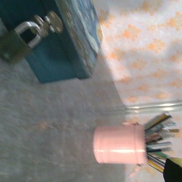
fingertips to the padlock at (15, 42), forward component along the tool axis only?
13.6 cm

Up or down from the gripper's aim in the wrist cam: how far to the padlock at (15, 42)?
3.7 cm up

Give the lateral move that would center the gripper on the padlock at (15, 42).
6.8 cm to the left

